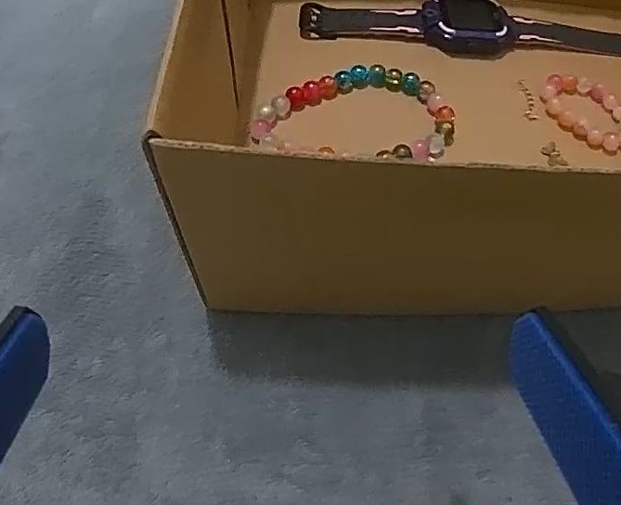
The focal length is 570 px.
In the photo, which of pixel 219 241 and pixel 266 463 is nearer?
pixel 219 241

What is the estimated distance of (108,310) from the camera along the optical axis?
0.757 ft

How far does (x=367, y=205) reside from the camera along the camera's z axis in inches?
6.01

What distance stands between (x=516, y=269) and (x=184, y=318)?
130 mm

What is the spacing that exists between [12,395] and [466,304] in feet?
0.56

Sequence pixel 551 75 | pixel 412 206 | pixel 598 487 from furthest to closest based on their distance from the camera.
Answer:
pixel 551 75 → pixel 412 206 → pixel 598 487

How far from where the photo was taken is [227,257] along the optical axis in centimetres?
18.6

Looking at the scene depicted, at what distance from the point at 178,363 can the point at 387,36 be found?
20.8 centimetres

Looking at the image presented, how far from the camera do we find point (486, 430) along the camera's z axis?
0.21 m

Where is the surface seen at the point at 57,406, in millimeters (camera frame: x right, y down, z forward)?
(-100, 65, 210)

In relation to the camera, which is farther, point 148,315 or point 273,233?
point 148,315

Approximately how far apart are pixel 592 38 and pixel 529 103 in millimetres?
78

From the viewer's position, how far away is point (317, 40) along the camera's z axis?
0.30 meters

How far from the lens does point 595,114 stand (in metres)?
0.28

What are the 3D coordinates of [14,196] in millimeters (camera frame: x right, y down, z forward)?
(-146, -24, 255)

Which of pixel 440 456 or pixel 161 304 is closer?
pixel 440 456

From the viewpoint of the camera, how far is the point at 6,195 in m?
0.26

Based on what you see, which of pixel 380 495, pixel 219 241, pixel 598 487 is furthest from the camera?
pixel 380 495

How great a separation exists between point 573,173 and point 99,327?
18.7 cm

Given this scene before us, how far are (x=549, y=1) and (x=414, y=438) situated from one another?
27.6 centimetres

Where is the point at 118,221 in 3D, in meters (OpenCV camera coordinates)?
(-0.087, -0.013, 0.251)

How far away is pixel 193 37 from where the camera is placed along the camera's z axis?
0.17 m

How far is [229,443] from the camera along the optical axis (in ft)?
0.68
